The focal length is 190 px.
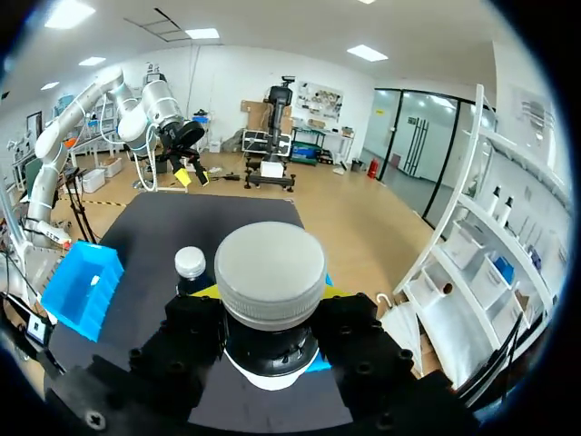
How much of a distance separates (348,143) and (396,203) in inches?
79.60

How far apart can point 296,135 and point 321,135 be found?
1.909 feet

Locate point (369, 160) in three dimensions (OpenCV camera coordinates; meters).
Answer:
(2.215, -1.302, 4.295)

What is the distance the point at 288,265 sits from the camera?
7.0cm

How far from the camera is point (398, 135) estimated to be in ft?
10.83

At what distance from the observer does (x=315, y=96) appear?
3.73m

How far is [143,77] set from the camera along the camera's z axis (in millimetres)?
2413

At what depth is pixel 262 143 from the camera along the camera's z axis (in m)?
3.40

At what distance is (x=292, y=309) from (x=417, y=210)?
12.544 ft

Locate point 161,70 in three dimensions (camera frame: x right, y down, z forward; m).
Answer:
(-2.613, -3.135, 2.727)

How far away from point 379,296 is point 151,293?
157.7 centimetres

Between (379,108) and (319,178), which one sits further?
(379,108)

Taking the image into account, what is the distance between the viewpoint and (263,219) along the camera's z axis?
2.218 ft

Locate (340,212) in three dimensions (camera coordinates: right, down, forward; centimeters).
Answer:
(79.3, -0.7, 241.8)

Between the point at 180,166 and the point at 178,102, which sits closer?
the point at 180,166

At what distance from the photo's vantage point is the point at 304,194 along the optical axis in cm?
266.0

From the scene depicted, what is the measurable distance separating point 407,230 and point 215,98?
429.5cm

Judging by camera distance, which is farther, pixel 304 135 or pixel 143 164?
pixel 304 135

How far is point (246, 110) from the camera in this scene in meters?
3.56

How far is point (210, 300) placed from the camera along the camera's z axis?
0.08 metres

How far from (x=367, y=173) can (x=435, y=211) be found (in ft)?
6.38

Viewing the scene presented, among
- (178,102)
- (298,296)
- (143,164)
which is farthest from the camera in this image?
(178,102)

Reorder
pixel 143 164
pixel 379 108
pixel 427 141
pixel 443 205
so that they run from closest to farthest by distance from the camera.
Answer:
pixel 143 164, pixel 443 205, pixel 427 141, pixel 379 108
